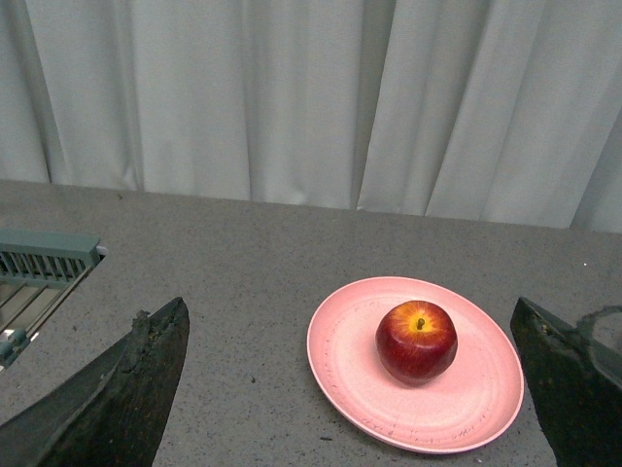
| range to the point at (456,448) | 33.8 cm |
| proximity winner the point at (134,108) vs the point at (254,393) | the point at (254,393) |
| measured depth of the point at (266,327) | 47.4 cm |
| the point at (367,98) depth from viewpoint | 62.4 cm |
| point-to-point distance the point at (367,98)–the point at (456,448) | 50.1 cm |
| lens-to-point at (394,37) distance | 55.1 cm |
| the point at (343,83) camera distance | 60.1 cm |
